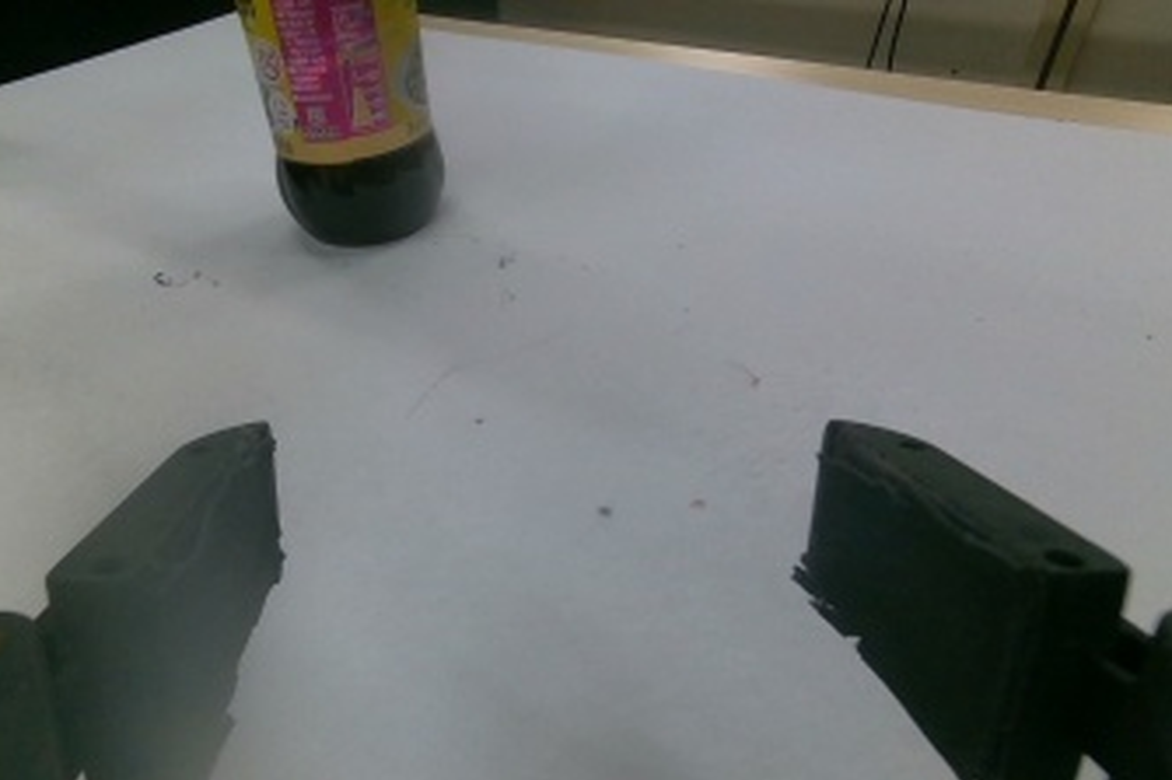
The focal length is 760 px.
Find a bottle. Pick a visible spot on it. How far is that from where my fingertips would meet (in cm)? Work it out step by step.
Where the fingertips would meet: at (538, 463), depth ≈ 11.2 cm
Bottle: at (334, 47), depth ≈ 24.3 cm
Forward = object depth - fingertip depth = 24.3 - 11.2 = 13.1 cm
Right of the fingertips ≈ -5.5 cm
Down from the fingertips ≈ -12.6 cm
Straight-line distance = √(forward² + right² + down²) = √(13.1² + (-5.5)² + (-12.6)²) = 19.0 cm
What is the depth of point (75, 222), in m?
0.339
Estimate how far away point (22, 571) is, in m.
0.181
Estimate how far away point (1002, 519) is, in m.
0.071
